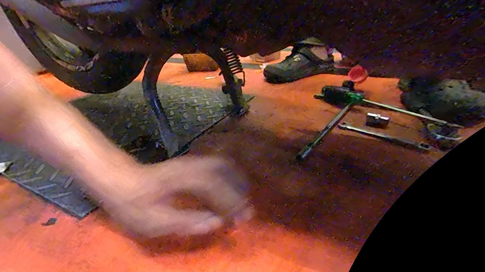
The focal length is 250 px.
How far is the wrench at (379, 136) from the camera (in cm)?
46.5
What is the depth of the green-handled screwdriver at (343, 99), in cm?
54.2
